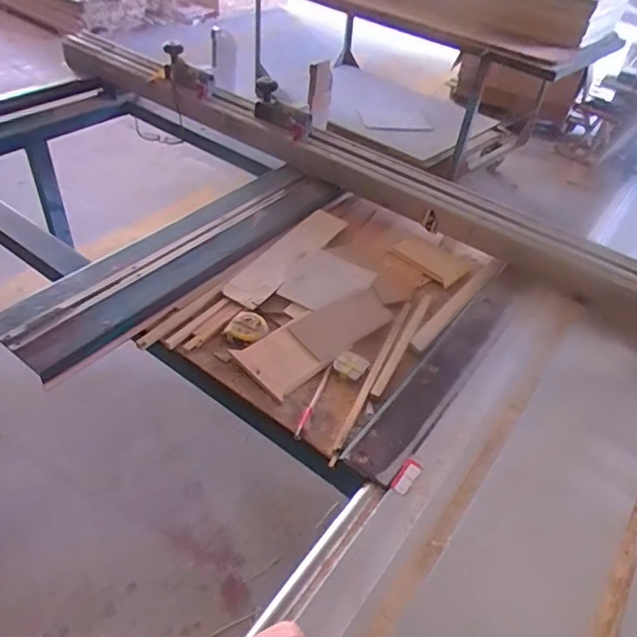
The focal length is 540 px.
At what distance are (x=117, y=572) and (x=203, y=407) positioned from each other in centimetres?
47.1

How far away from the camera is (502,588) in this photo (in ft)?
1.74

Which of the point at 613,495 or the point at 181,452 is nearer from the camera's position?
the point at 613,495

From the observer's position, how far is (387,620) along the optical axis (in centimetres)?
50.4

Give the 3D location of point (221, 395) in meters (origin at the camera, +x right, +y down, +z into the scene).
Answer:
(-0.139, 0.111, 0.775)

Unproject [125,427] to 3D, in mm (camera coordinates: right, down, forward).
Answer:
(-585, 330, 1624)

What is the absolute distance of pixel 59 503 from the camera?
5.183 ft

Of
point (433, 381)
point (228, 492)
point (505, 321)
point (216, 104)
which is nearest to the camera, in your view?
point (433, 381)

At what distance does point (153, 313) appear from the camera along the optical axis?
78.7 centimetres

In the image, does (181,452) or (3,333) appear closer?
(3,333)

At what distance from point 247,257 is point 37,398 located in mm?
1113

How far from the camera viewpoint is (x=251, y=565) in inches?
52.41

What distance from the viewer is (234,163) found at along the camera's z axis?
1587 millimetres

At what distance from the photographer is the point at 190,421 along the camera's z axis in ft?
5.21

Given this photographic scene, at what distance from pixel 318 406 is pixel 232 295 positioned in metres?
0.24

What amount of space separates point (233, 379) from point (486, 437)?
1.129 feet

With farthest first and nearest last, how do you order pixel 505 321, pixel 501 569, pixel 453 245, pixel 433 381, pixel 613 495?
pixel 453 245 > pixel 505 321 > pixel 433 381 > pixel 613 495 > pixel 501 569

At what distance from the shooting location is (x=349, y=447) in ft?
2.10

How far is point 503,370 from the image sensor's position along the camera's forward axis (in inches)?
29.45

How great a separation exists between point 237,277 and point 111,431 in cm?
99.1

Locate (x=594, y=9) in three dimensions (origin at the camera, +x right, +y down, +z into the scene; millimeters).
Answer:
(1116, -1250, 2168)

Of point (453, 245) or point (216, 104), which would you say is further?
point (216, 104)

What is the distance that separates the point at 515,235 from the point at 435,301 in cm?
20.7
